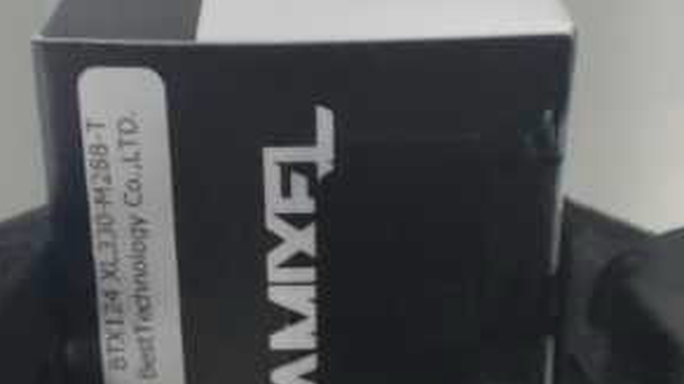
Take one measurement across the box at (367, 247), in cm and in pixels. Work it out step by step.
Actual size ≈ 4.1 cm
Opposite edges: (56, 251), (553, 246)
Apparent size = √((553 − 56)² + (251 − 246)²) = 497 px
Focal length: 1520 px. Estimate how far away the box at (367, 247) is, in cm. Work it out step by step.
Distance = focal length × actual size ÷ apparent size = 1520 × 4.1 ÷ 497 = 12.5 cm
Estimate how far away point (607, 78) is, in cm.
25.8
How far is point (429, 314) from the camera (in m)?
0.125
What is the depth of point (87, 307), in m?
0.129
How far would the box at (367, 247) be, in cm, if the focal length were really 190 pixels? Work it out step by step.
Distance = focal length × actual size ÷ apparent size = 190 × 4.1 ÷ 497 = 1.6 cm
